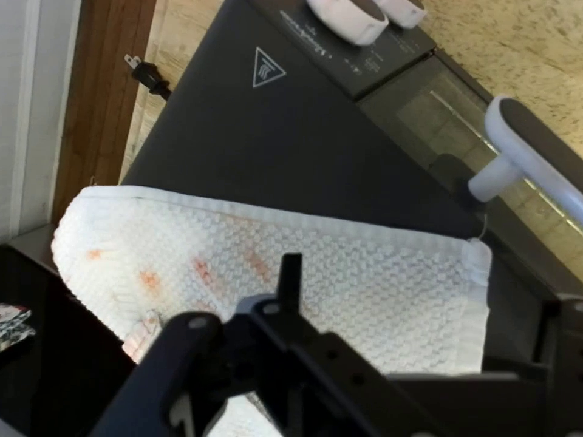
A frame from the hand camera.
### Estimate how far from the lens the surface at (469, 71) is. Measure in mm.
Depth: 344 mm.

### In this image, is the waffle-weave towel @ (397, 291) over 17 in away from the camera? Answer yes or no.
No.

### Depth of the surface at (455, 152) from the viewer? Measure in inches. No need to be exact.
It's about 8 in away.

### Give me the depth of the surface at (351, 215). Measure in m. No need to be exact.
0.20 m, roughly.

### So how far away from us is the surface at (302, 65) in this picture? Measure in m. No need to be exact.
Looks like 0.19 m.

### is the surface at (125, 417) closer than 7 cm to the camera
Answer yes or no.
No.

